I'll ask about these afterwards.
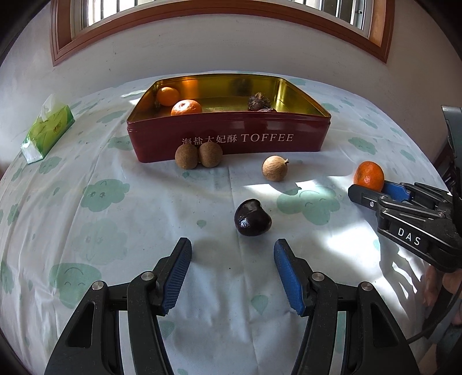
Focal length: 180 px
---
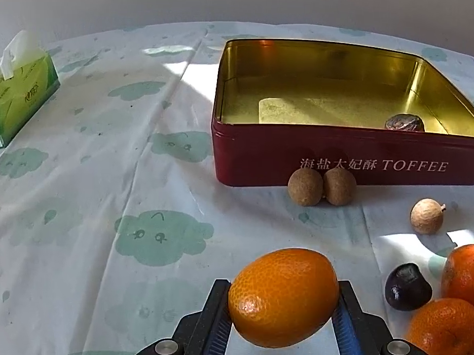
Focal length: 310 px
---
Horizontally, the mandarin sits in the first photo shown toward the right.
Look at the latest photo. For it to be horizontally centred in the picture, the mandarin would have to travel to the left.
